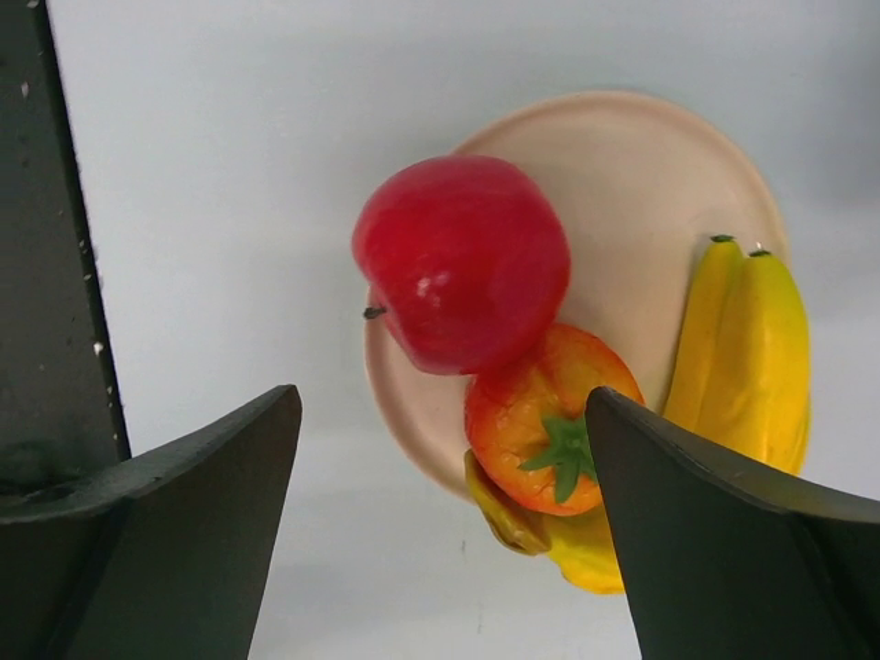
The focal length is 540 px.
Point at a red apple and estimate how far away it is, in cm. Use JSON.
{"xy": [462, 261], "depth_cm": 17.3}
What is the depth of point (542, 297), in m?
0.19
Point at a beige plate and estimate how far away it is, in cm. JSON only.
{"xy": [620, 179], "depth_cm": 24.8}
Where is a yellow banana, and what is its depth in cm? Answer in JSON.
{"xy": [743, 344], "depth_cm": 21.5}
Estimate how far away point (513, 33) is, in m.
0.23
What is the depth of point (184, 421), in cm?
25.9
